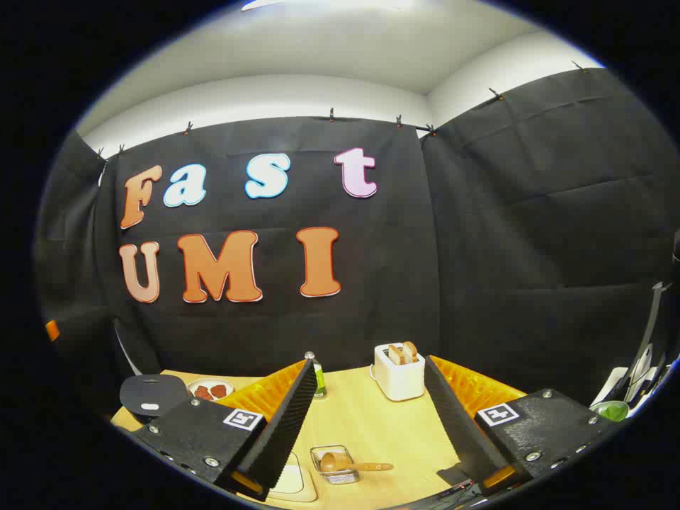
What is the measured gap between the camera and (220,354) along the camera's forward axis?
2.634 ft

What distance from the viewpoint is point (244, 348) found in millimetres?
826

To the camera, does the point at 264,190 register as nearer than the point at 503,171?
No

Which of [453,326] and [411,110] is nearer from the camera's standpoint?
[453,326]

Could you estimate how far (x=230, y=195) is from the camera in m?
0.844

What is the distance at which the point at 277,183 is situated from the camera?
0.884 meters

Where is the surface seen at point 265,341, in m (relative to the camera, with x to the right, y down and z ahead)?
(-0.318, 0.400, 0.847)

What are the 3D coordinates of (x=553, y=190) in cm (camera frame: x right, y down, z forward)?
(69.6, -25.5, 46.6)

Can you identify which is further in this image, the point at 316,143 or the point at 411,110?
the point at 411,110

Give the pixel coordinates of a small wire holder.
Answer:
(344,478)

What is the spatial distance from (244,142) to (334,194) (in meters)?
0.533

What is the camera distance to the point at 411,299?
0.961 m

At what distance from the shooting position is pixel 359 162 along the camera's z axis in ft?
3.113

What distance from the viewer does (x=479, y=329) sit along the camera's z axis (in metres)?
0.758

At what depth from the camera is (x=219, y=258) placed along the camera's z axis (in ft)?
2.707

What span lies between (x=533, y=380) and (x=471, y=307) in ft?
1.533

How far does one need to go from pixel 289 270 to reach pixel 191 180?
66.1 centimetres

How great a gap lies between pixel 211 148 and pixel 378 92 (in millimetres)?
1351
